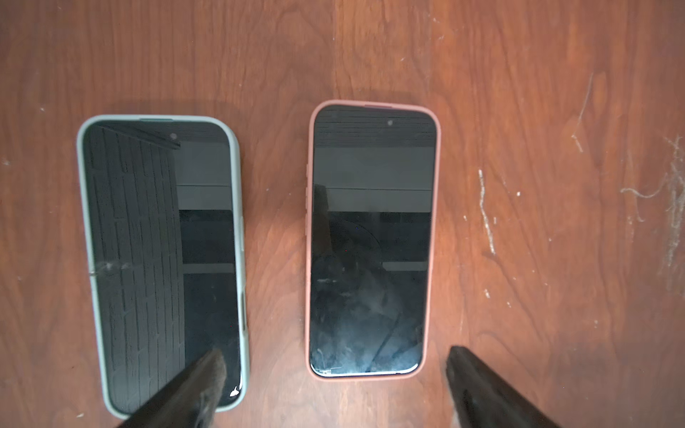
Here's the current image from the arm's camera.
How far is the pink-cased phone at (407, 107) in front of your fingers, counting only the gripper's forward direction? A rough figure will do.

9 centimetres forward.

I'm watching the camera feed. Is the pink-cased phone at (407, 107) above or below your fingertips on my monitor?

Above.

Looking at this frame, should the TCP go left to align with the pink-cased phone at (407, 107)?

no

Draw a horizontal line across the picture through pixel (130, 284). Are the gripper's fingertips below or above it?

Below.

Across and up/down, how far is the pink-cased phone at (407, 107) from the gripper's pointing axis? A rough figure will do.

4 centimetres right, then 8 centimetres up.

